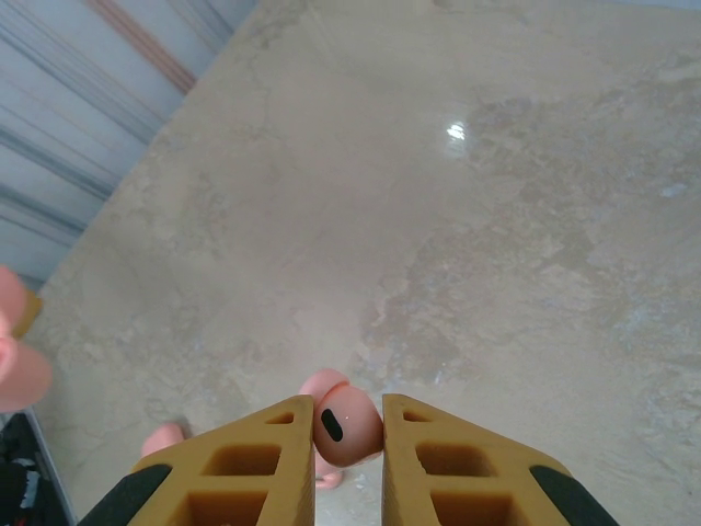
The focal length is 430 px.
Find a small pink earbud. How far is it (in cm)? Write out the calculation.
Location: (348, 433)
Edges: (334, 370), (351, 464)
Span in the image = √((351 − 334)² + (464 − 370)²) = 96 px
Real span ≈ 1.9 cm
Depth = focal length × real span ÷ span in the image = 430 × 1.9 ÷ 96 = 8.5 cm
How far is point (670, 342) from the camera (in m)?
0.273
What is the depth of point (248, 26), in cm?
66.0
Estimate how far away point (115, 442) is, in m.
0.458
